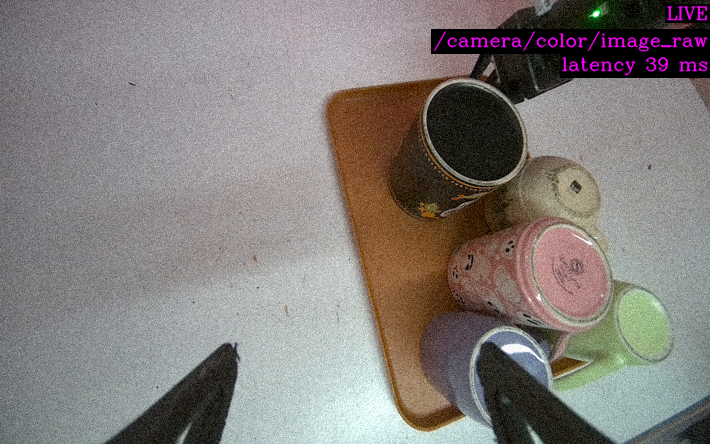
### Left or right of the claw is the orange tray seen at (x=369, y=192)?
Right

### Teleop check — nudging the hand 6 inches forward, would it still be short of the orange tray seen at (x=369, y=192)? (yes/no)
Yes

